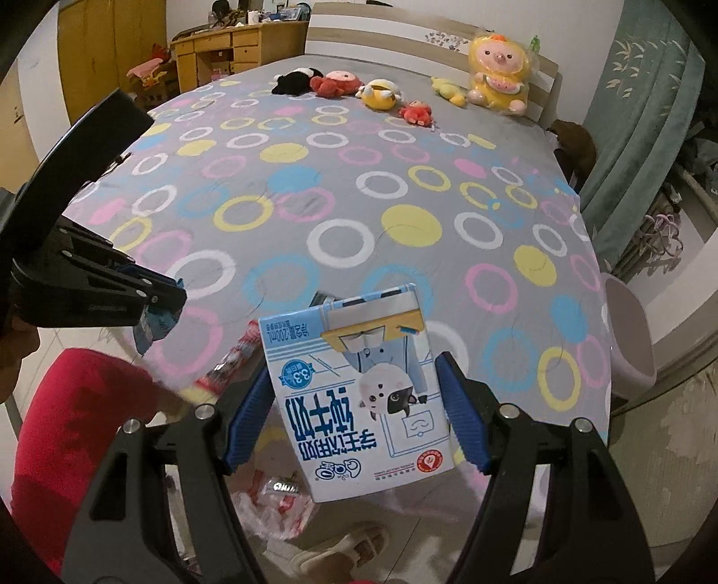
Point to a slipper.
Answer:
(341, 546)

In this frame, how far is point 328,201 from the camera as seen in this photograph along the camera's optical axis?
1.588 ft

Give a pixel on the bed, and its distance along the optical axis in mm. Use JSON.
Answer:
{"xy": [341, 211], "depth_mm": 473}

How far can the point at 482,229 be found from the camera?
49.9 centimetres

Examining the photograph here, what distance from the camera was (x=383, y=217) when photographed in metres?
0.48

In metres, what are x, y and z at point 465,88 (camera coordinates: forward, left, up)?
(1.298, -0.666, 1.255)

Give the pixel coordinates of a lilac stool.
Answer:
[628,323]

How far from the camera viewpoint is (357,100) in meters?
0.88

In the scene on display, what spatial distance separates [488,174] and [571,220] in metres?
0.28

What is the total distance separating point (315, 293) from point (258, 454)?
0.21 meters

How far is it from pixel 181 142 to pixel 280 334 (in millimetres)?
814

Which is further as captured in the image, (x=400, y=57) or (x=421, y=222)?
(x=400, y=57)

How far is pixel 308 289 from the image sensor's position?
1.215 feet

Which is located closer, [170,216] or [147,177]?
[170,216]

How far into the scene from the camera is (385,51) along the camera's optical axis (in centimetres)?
133.7

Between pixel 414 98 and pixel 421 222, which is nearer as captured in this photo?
pixel 421 222

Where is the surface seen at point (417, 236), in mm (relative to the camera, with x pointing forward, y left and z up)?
(460, -99, 89)

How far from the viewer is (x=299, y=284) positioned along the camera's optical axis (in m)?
0.37

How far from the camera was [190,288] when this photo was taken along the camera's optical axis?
340 millimetres

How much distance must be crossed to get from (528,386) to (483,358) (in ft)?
0.28
